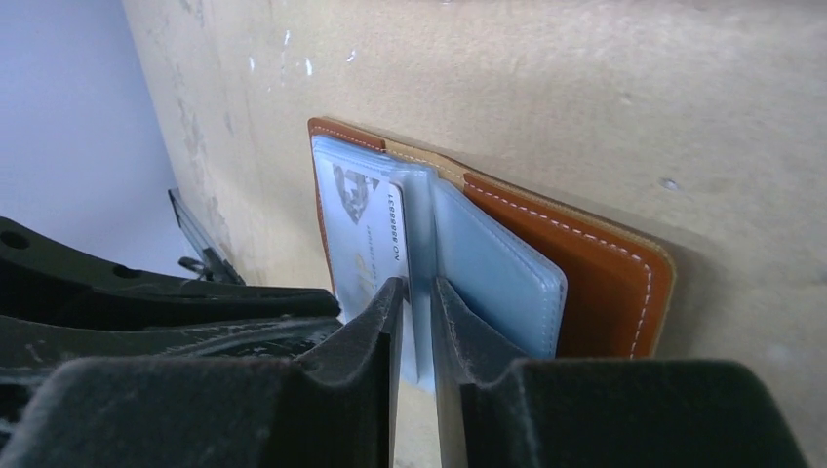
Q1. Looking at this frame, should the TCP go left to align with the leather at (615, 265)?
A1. no

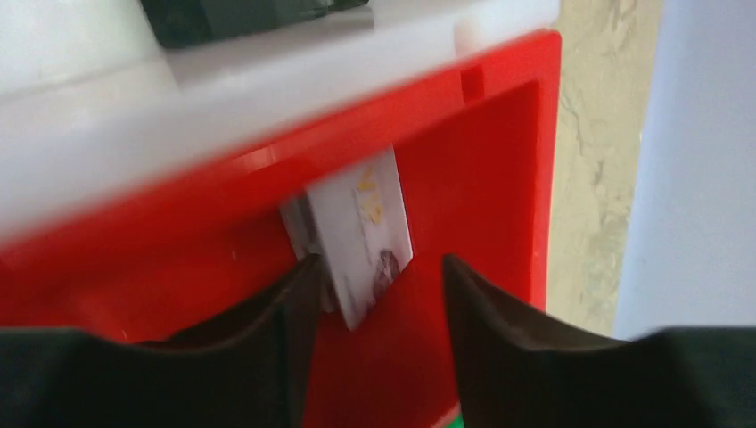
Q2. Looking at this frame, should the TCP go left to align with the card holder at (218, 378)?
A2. yes

